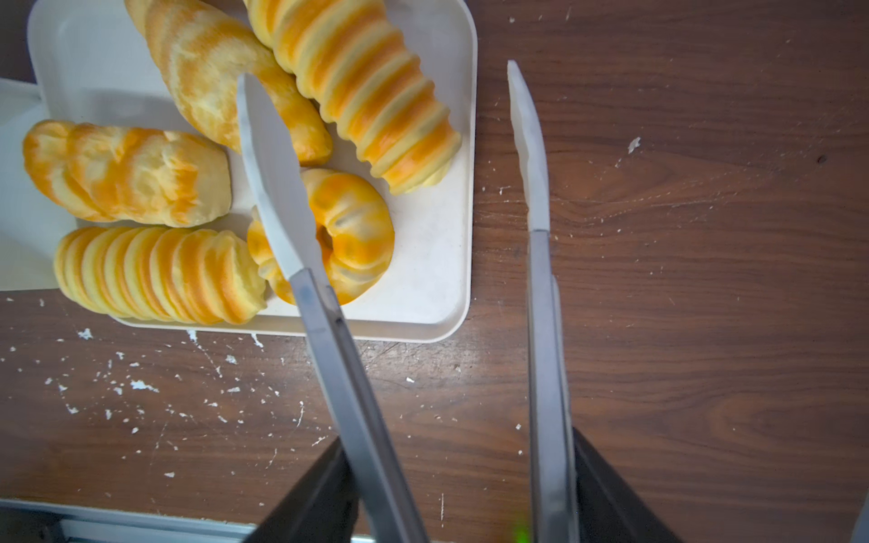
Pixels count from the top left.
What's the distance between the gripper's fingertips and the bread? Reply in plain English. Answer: 261 mm away.
